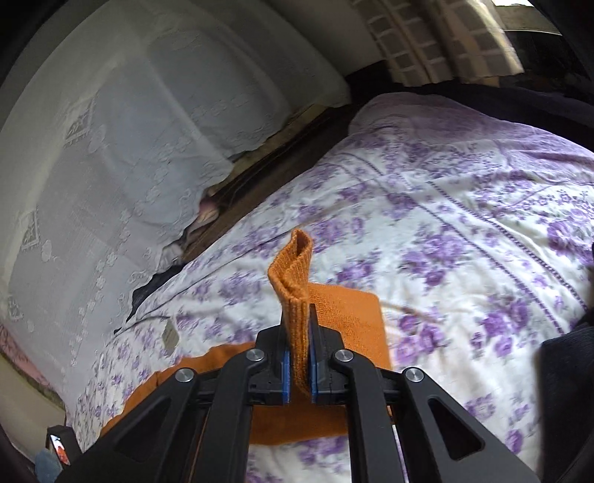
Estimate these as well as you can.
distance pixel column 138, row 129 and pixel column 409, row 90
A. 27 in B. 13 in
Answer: A.
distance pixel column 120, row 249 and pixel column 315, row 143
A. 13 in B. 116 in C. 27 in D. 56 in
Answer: C.
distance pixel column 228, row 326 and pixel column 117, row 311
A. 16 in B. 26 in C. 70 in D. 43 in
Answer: B.
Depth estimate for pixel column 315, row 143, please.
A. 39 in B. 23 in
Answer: B.
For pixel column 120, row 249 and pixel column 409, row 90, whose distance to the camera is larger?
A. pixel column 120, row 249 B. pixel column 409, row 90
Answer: A.
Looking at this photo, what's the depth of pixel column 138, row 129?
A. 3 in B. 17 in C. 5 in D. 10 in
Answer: B.
